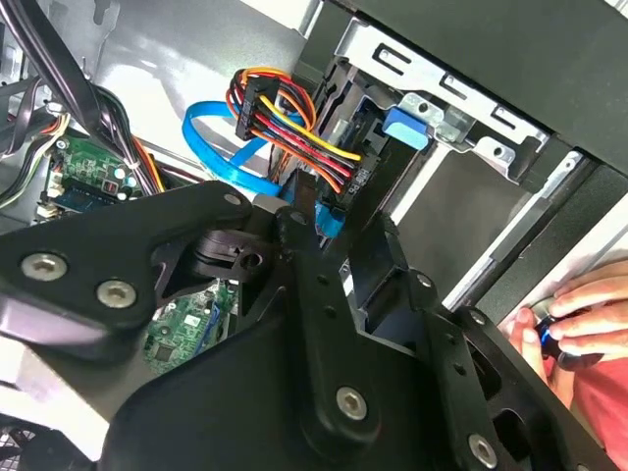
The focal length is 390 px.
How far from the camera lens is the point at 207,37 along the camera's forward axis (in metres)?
0.265

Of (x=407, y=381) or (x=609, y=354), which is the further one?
(x=609, y=354)

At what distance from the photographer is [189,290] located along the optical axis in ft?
0.336

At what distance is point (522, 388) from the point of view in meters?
0.097

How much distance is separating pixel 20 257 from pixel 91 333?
1.8 cm

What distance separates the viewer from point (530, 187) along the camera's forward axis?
0.146 metres

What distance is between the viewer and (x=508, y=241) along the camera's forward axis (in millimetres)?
160

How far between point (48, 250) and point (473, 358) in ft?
0.353

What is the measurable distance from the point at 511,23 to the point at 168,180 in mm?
204

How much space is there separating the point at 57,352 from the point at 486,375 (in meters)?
0.101

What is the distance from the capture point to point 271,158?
0.970 ft

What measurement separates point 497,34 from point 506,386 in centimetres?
10.0

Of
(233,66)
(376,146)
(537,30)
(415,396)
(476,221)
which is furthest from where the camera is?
(233,66)

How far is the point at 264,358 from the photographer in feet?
0.244

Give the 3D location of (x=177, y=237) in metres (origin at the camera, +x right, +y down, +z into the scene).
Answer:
(-0.031, 0.001, 0.089)

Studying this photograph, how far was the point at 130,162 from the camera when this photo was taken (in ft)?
0.746

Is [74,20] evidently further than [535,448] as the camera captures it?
Yes

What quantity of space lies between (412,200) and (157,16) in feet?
0.709

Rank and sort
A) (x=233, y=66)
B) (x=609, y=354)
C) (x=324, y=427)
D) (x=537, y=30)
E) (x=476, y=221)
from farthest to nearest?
(x=609, y=354), (x=233, y=66), (x=476, y=221), (x=537, y=30), (x=324, y=427)

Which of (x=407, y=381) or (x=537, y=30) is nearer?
(x=407, y=381)

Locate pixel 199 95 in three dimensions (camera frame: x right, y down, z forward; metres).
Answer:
(-0.083, -0.101, 0.284)

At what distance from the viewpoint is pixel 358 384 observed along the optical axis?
0.227 feet

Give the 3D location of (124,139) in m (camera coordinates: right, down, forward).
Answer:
(-0.107, -0.053, 0.220)
